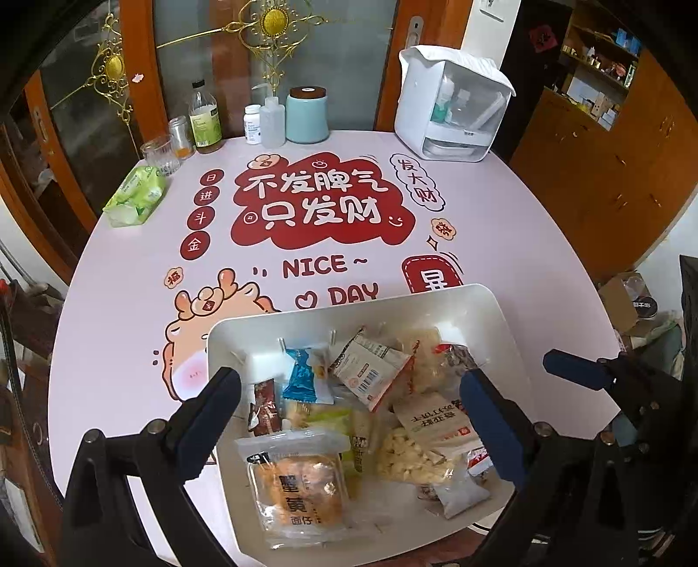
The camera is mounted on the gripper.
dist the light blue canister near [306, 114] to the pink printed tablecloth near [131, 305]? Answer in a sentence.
distance from the light blue canister near [306, 114] to the pink printed tablecloth near [131, 305] is roughly 53.7 cm
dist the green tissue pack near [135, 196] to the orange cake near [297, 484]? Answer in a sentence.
distance from the green tissue pack near [135, 196] to the orange cake near [297, 484] is roughly 56.9 cm
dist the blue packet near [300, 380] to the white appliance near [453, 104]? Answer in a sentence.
distance from the blue packet near [300, 380] to the white appliance near [453, 104] is roughly 65.9 cm
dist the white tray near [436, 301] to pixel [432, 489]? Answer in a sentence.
distance from the white tray near [436, 301] to pixel [432, 489] is roughly 21.4 cm
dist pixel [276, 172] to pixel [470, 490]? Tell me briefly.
distance from pixel [276, 172] to pixel [470, 490] is roughly 62.0 cm
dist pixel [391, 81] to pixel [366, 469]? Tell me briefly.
distance from pixel [391, 81] to pixel [366, 469] is roughly 83.0 cm
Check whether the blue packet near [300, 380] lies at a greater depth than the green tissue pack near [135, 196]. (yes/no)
No
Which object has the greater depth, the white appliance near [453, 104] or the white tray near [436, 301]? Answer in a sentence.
Measured from the camera, the farther of the white appliance near [453, 104] and the white tray near [436, 301] is the white appliance.
